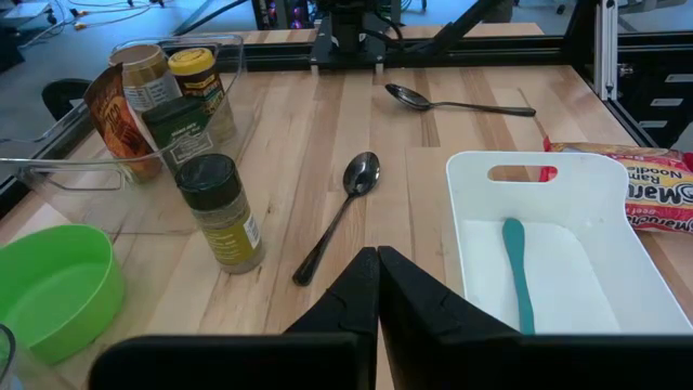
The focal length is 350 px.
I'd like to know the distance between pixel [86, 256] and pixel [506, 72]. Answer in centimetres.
Roughly 61 cm in a straight line.
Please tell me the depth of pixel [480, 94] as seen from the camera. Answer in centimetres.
Looks like 51 cm.
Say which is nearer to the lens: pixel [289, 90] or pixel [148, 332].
Pixel [148, 332] is in front.
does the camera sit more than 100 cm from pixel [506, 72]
no
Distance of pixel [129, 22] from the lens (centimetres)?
About 351 cm.
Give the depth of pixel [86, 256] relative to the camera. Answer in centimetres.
Looks like 32 cm.
